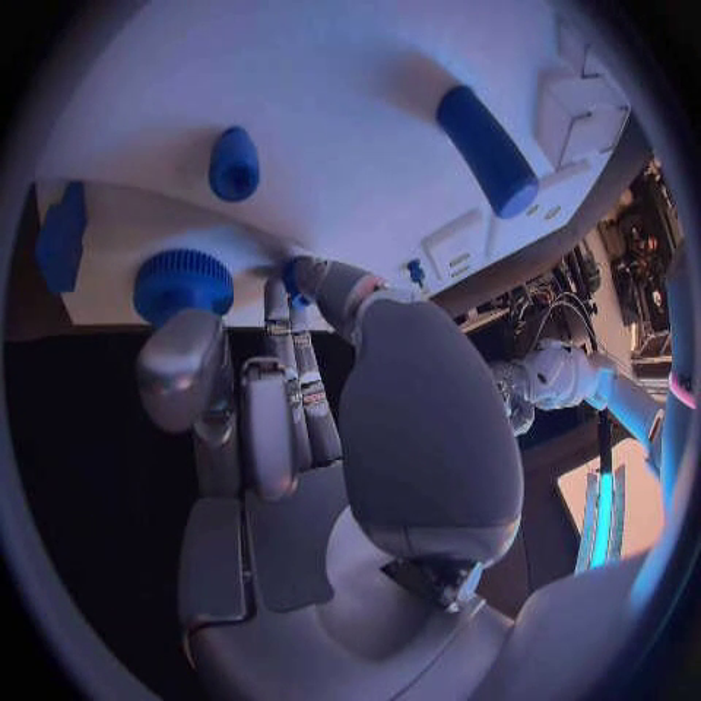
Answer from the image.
Operator: Could you tell me how far apart the spot at pixel (422, 241) and the spot at pixel (498, 246) really are? Use m.
Robot: Roughly 0.124 m in a straight line.
Operator: What's the depth of the spot at pixel (339, 235) in this frame? Use m.
Robot: Looks like 0.105 m.
Operator: Tell me the distance between the spot at pixel (419, 273) and the spot at pixel (368, 140). Use m.
Robot: roughly 0.129 m
Operator: Find the depth of the spot at pixel (487, 177). Use m.
Robot: Roughly 0.038 m.
Operator: Tell me: the spot at pixel (419, 273) or the spot at pixel (368, 140), which is nearer the camera?
Robot: The closer one is the spot at pixel (368, 140).
Operator: Compute the depth of the spot at pixel (208, 262) in camera coordinates. Use m.
Robot: About 0.079 m from the camera.
Operator: closer one? the spot at pixel (498, 246) / the spot at pixel (422, 241)
Robot: The spot at pixel (422, 241) is closest.
